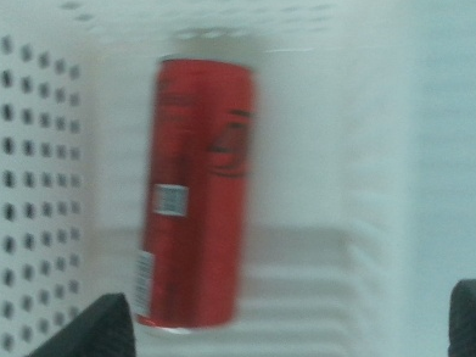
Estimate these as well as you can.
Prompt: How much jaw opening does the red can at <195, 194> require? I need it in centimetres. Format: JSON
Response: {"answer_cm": 4.9}

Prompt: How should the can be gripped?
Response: Gently around its sides, without denting it.

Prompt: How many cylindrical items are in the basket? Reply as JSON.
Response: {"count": 1}

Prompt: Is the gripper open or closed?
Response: The gripper is open.

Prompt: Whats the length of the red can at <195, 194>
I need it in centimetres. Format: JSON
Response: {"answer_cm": 12.7}

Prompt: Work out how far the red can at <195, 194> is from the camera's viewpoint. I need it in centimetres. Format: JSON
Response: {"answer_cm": 26.1}

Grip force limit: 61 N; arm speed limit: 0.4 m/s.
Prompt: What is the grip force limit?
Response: The grip force limit is 61 N.

